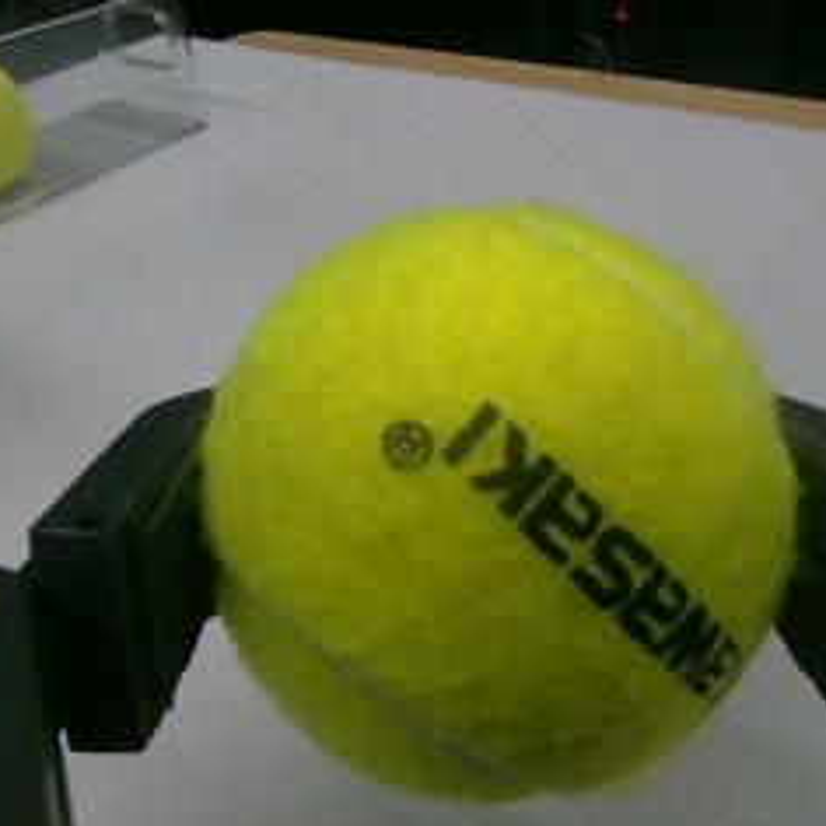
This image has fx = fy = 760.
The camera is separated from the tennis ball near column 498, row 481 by 7 cm.
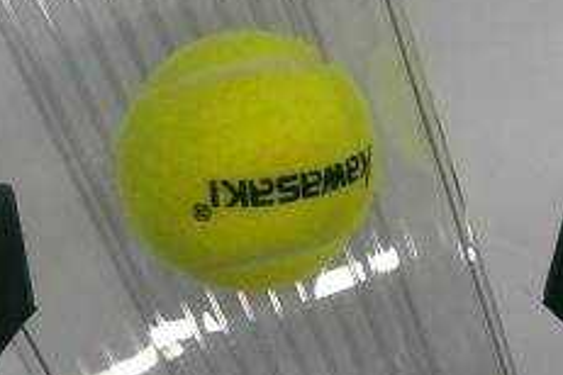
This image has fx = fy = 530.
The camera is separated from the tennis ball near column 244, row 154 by 11 cm.
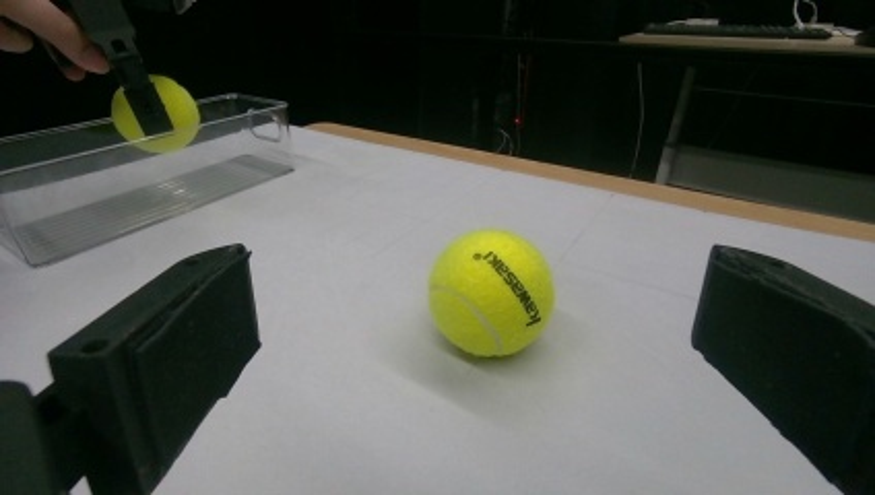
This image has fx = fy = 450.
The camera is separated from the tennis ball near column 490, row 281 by 21 cm.
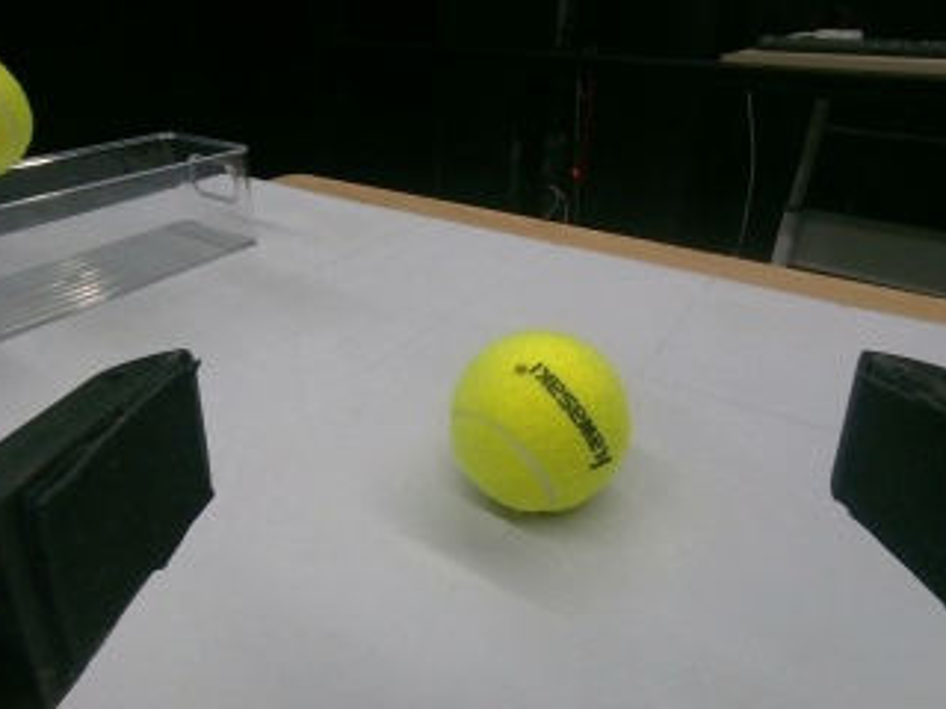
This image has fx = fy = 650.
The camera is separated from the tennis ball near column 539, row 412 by 21 cm.
